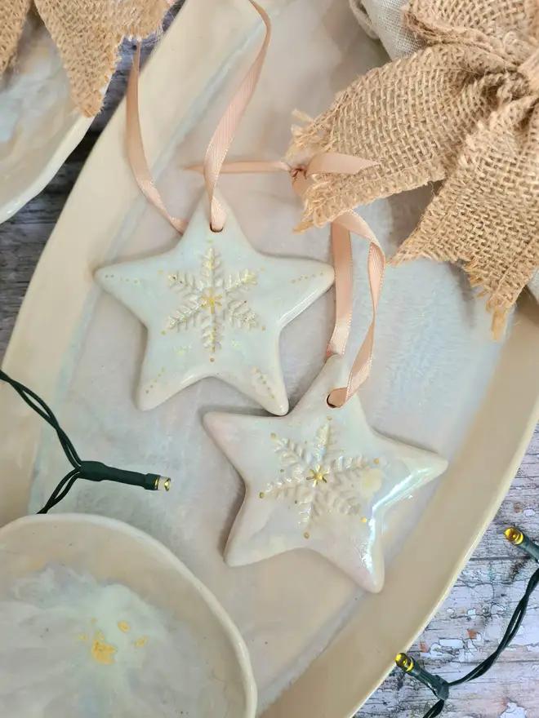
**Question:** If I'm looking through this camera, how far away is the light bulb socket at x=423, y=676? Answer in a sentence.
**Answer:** The light bulb socket at x=423, y=676 lies at roughly 30.4 cm from the camera.

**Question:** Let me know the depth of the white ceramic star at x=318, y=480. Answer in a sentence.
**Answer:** The z-distance from the camera to the white ceramic star at x=318, y=480 is 29.2 cm.

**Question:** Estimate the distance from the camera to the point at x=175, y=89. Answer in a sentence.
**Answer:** The image puts the point at x=175, y=89 at a depth of 31.2 cm.

